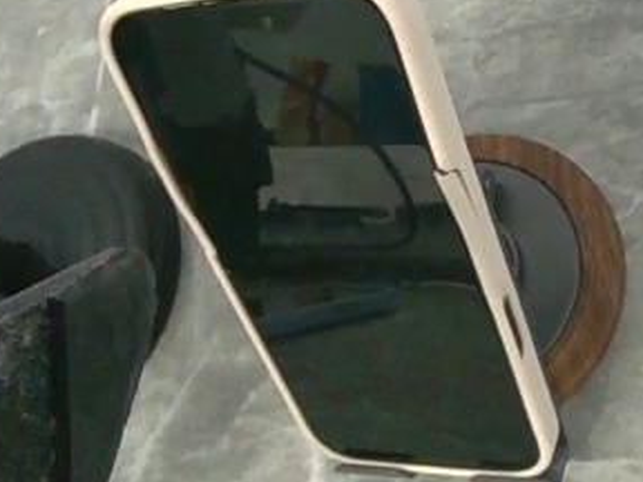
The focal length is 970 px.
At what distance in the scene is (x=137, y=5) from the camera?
0.209 metres

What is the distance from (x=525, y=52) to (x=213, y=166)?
0.134m

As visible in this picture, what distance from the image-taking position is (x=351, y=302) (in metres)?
0.243

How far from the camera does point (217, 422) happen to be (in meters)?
0.334

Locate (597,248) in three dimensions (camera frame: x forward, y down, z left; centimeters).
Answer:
(27.7, 0.2, -8.1)

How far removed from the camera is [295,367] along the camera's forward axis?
270 mm

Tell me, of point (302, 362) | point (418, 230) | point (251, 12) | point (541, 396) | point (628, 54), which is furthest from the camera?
point (628, 54)

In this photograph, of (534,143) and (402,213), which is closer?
(402,213)

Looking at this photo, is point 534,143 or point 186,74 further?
point 534,143

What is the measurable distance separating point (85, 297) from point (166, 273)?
0.217 m

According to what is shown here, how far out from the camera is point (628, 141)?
0.951 ft

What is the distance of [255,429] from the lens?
326mm

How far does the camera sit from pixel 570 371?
0.896ft

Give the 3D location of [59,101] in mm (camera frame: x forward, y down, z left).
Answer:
(416, -58, 106)

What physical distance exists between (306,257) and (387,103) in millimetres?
54

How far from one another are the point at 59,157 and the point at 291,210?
0.180m

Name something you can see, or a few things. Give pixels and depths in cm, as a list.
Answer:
- wooden-based stand (577, 264): 27.7 cm

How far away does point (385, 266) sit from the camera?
0.757 ft
